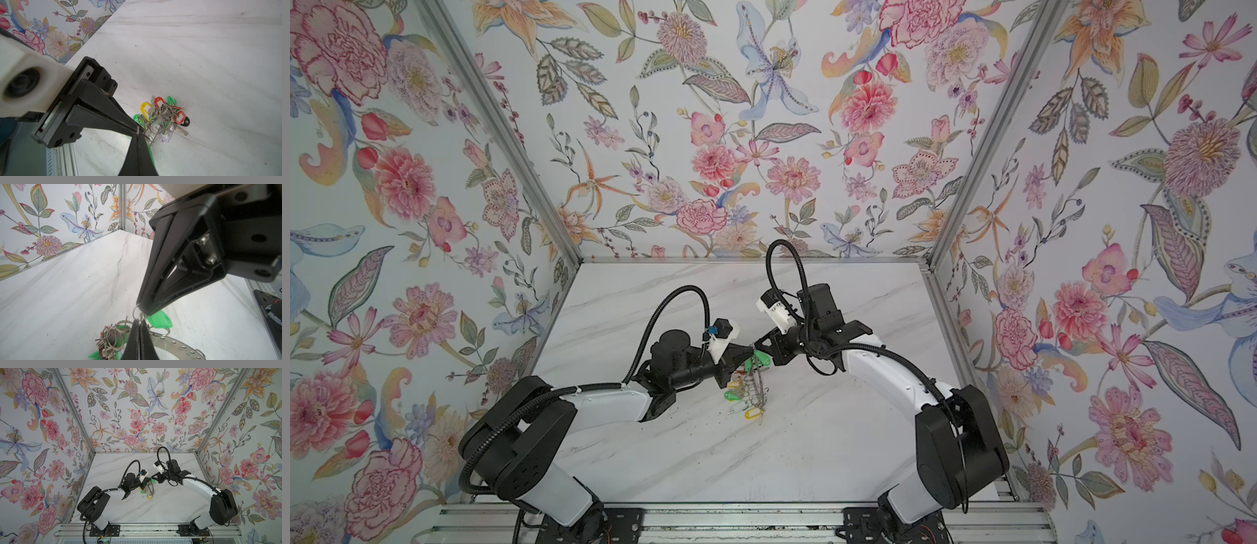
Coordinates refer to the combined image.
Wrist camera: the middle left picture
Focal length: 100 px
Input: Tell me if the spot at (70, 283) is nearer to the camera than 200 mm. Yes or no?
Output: no
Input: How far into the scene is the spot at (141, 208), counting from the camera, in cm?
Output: roughly 63.1 cm
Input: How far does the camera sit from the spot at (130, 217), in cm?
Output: roughly 69.6 cm
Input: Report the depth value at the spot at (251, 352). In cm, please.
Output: roughly 22.0 cm
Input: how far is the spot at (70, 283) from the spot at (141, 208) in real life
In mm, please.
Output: roughly 568 mm
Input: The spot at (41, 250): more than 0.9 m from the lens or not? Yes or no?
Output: no
